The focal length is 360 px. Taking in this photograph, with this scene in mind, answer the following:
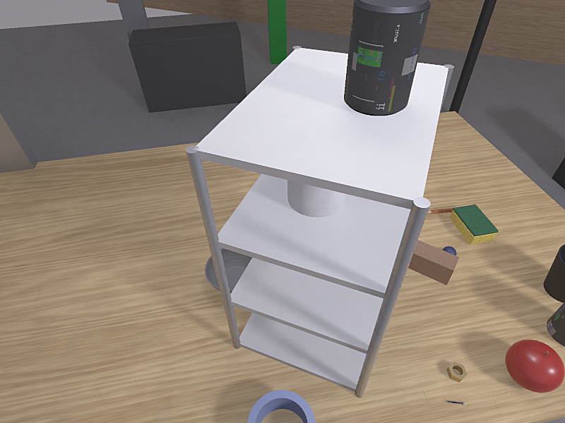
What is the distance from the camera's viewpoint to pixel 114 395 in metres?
0.60

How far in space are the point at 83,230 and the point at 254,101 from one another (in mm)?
650

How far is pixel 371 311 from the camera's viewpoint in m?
0.54

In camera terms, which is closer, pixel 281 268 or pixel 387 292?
pixel 387 292

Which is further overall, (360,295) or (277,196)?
(360,295)

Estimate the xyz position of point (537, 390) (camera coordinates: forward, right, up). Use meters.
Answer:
(0.561, 0.393, -0.276)

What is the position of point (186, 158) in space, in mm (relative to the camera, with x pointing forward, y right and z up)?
(1088, -288, 160)

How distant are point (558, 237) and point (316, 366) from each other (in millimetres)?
645

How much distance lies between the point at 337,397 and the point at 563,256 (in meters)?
0.53

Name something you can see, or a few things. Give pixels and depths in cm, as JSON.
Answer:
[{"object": "sponge", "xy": [473, 224], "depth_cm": 81.8}, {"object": "nut", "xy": [459, 369], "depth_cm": 61.4}, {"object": "box", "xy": [433, 262], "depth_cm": 72.6}, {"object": "can", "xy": [383, 54], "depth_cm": 35.8}]

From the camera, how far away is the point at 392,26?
0.34m

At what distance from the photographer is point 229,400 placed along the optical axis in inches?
23.31

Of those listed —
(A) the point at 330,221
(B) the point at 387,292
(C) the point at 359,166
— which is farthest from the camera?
(A) the point at 330,221

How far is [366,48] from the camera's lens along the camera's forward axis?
1.190 ft

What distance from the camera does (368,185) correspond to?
0.32 metres

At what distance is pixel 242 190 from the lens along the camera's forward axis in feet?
3.19

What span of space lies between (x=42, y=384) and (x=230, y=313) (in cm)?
35.5

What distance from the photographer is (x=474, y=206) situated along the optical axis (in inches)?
33.89
